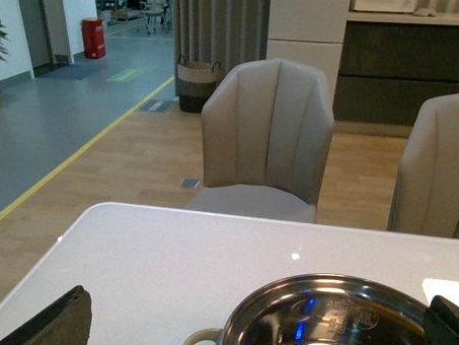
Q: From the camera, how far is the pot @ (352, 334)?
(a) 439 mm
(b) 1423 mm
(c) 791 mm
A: (a) 439 mm
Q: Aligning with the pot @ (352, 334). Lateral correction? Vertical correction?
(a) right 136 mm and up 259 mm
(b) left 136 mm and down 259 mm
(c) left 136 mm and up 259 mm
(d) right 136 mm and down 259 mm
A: (d) right 136 mm and down 259 mm
